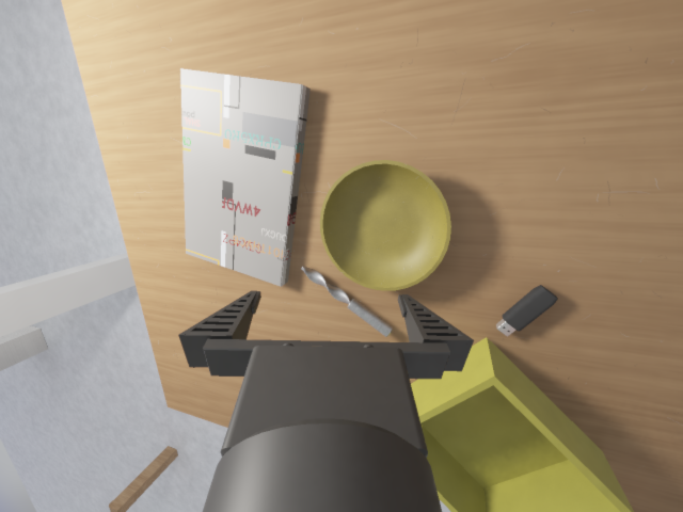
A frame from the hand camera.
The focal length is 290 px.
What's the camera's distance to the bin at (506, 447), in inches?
11.7 inches from the camera.
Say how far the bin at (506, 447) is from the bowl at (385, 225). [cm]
Around 26.3 centimetres.
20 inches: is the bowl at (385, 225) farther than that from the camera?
No
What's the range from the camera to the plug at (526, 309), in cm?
I'd estimate 24.5 centimetres.
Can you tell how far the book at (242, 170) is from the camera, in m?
0.297 metres or so.
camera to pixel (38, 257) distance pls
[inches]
73.2 inches from the camera.
